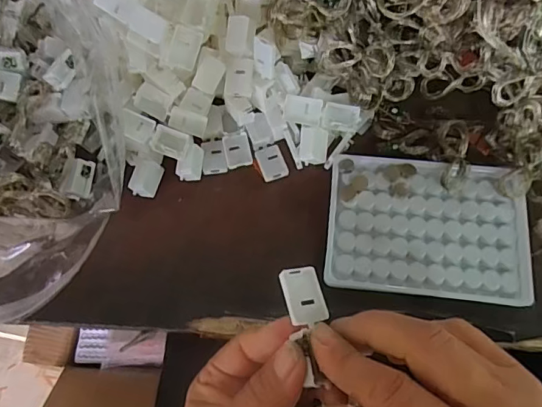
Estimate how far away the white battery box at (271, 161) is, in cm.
35.7
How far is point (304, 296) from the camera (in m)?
0.228
